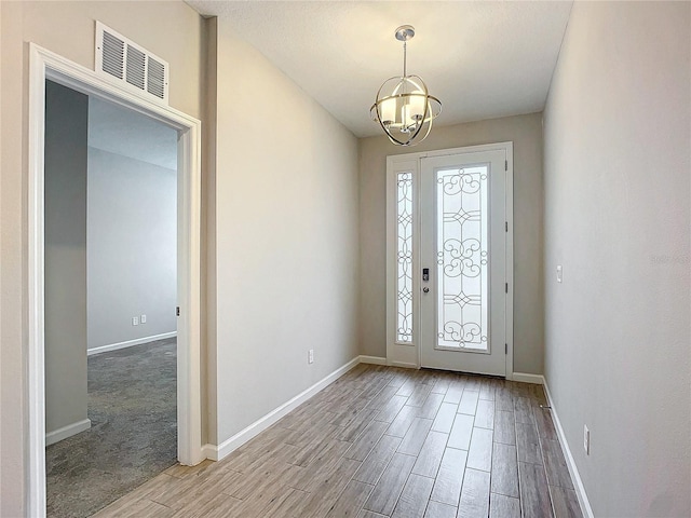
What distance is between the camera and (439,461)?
94.0 inches

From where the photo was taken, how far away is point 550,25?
8.09ft

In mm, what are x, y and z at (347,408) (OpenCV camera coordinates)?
(14, 1302, 3260)

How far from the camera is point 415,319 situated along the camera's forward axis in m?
4.47

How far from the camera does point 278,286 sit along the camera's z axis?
309 cm

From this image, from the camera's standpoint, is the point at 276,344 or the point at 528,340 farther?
the point at 528,340

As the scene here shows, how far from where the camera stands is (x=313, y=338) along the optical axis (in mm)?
3670

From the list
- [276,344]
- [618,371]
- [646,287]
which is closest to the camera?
[646,287]

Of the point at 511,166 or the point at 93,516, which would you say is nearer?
the point at 93,516

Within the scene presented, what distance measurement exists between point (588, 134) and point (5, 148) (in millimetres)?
2603

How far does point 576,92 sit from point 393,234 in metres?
2.59

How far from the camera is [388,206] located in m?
4.61

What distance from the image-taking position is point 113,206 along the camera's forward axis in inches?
221

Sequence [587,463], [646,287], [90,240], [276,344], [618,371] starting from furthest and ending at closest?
[90,240] > [276,344] > [587,463] > [618,371] > [646,287]

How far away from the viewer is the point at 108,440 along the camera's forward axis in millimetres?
2674

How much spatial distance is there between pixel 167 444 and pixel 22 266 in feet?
5.52

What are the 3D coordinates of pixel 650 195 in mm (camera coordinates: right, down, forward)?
(915, -189, 1123)

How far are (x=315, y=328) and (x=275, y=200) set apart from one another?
53.8 inches

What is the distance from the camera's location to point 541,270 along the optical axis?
155 inches

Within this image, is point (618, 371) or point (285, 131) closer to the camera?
point (618, 371)

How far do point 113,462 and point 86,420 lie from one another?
0.70 m

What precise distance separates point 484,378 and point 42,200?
4.07m

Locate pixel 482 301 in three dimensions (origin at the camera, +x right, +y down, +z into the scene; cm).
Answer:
(152, 48, 417)
